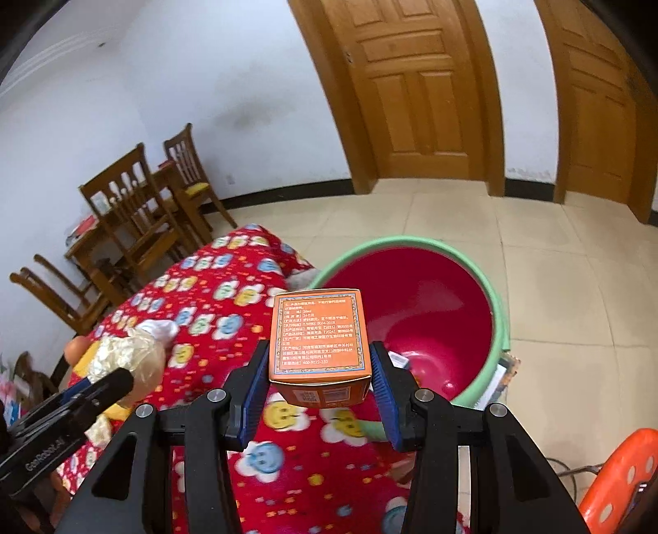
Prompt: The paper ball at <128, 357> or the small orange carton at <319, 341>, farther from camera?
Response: paper ball

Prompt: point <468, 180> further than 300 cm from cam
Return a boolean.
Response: false

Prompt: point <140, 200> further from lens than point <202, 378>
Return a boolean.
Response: true

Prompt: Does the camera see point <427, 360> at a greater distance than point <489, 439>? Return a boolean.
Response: true

